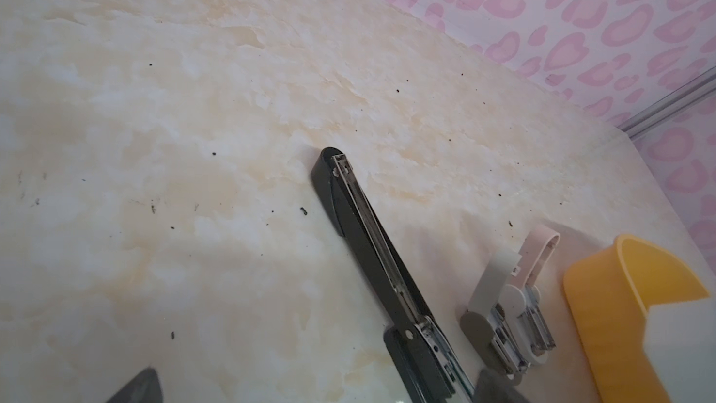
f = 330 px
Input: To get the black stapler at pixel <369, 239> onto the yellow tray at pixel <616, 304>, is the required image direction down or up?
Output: down
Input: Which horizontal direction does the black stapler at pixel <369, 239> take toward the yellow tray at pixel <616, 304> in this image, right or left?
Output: right
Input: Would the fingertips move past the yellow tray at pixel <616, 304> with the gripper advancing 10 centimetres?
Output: no
